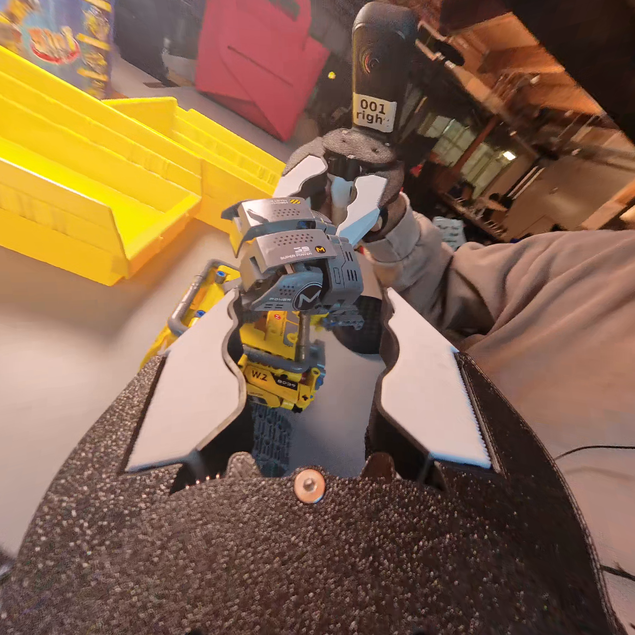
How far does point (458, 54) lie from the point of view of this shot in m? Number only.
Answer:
3.05
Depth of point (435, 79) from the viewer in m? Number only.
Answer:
4.32
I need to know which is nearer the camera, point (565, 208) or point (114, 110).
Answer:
point (114, 110)
